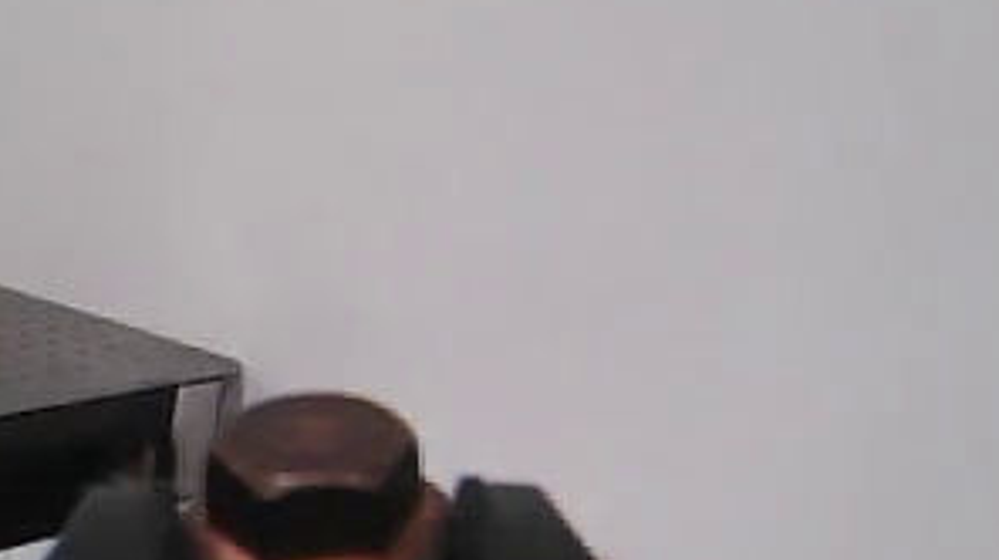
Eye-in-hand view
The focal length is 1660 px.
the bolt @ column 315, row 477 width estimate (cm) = 1.5
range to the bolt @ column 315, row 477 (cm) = 11.1
